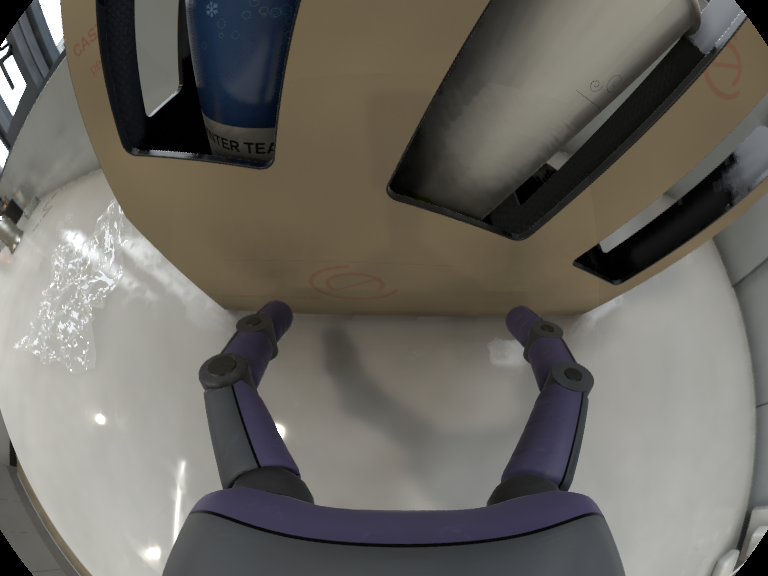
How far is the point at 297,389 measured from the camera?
16.2 centimetres

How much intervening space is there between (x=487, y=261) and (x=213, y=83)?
5.30 inches

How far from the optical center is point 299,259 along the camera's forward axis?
0.12 metres

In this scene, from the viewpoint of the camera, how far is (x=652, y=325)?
0.17m

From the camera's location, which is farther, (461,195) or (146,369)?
(146,369)

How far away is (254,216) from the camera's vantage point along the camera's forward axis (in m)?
0.10

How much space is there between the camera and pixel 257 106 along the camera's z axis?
73mm

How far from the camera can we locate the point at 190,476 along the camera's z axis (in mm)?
129

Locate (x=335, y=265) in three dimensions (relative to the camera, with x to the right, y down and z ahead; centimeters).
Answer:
(-2.3, -1.1, 12.9)

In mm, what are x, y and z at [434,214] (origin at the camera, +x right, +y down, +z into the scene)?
(18, -27, 95)

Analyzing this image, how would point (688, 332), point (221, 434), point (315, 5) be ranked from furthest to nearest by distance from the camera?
point (688, 332), point (221, 434), point (315, 5)

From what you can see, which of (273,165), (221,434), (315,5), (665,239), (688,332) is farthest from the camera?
(688,332)

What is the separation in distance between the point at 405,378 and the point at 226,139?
6.28 inches

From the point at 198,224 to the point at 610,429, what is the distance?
285 millimetres

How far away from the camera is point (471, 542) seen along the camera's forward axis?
2.5 cm

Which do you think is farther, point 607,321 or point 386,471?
point 607,321

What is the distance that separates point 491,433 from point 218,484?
0.610 ft

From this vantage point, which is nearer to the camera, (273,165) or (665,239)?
(273,165)

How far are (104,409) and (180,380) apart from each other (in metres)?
0.12

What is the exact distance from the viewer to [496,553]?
0.02m

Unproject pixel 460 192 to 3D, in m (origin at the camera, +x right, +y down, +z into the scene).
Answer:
(0.034, -0.042, 0.112)

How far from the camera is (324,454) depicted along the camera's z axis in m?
0.14

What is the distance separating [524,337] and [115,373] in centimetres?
33.0
